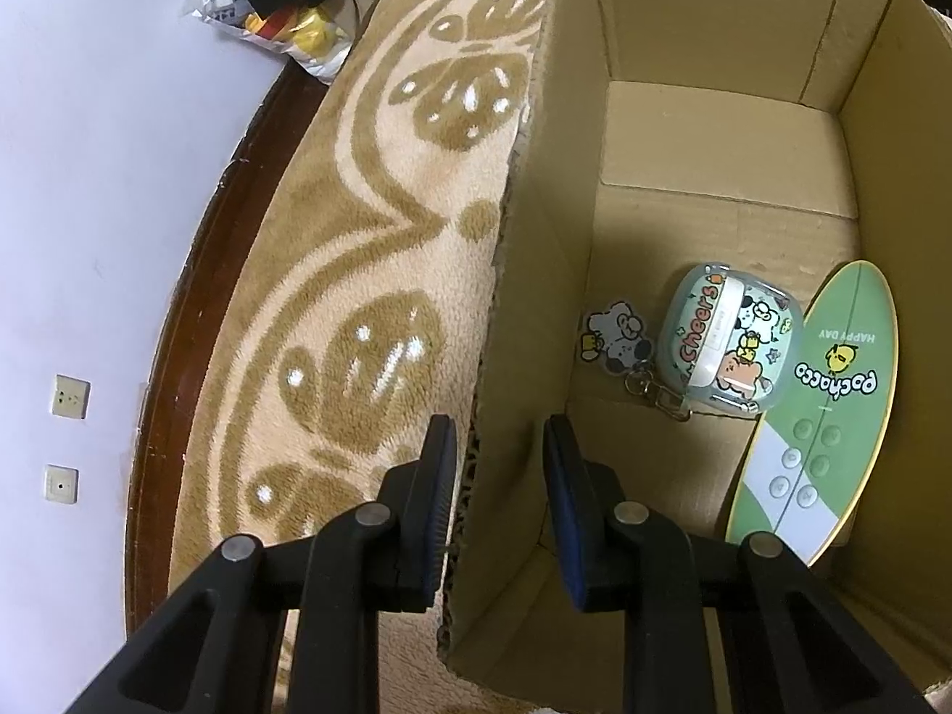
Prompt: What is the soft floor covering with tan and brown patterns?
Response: A patterned plush carpet.

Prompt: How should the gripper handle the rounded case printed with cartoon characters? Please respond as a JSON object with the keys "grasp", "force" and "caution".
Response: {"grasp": "close the jaws on opposite sides of the rounded body", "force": "gentle", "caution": "avoid pulling on the attached charm and clasp, and do not pry the lid open"}

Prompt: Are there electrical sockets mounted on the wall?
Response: Yes, there are electrical sockets on the wall.

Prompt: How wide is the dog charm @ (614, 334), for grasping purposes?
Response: 3.0cm.

